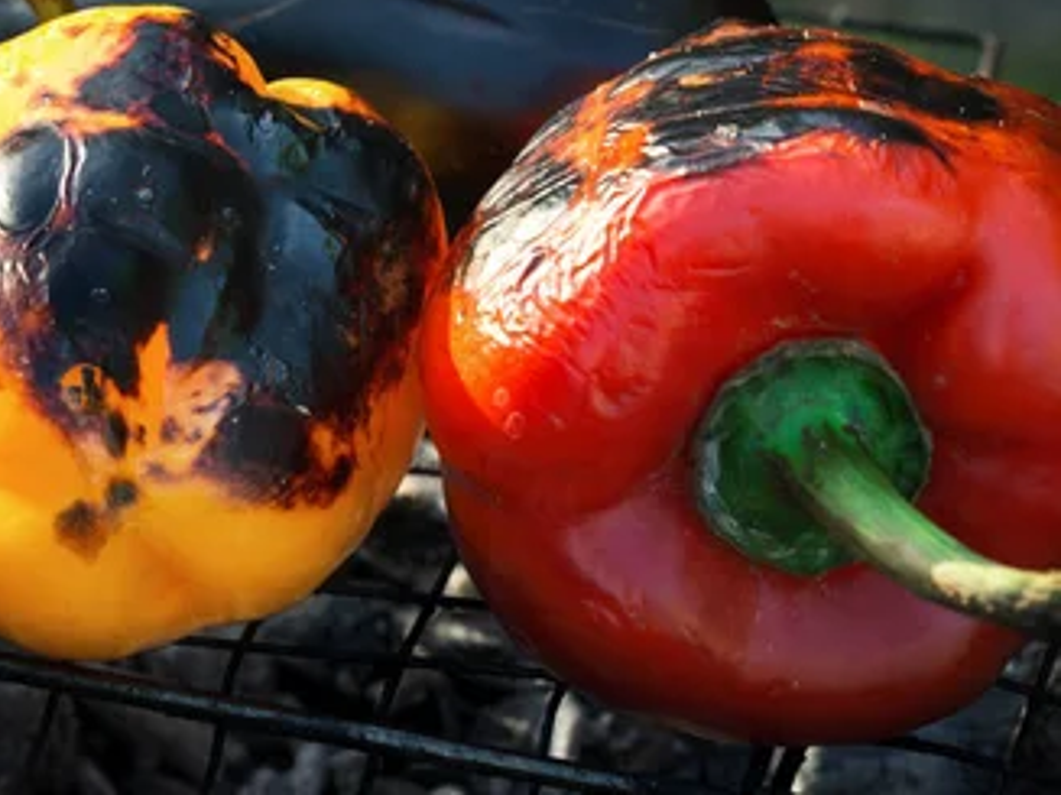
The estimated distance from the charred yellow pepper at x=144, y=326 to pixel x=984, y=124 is 0.12 meters.
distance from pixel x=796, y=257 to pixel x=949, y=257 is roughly 0.02 meters
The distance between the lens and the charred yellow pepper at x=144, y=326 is 0.51 meters.
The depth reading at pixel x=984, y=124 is 0.51 meters.
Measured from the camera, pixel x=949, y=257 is 0.50 meters away.
